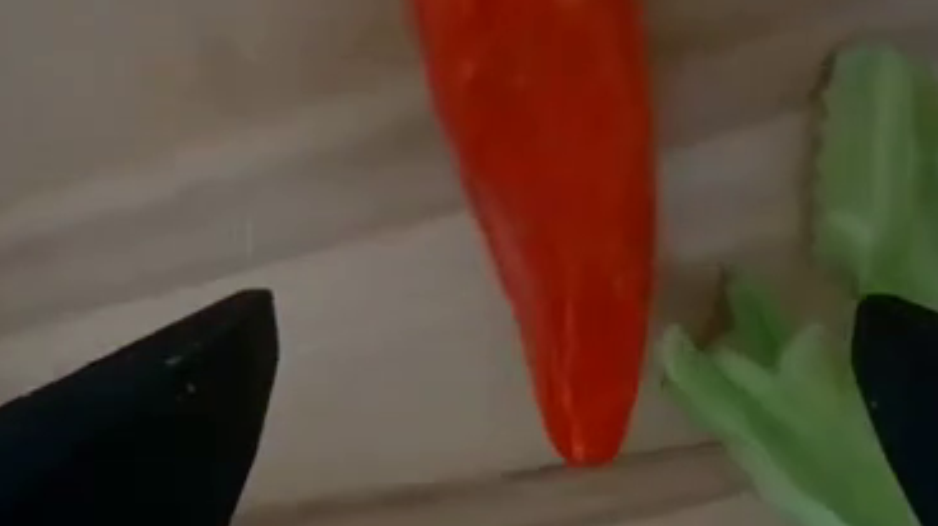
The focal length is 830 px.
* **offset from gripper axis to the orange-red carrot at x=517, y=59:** 0.9 centimetres to the left, then 3.5 centimetres up
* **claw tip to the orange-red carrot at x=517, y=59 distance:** 3.8 centimetres
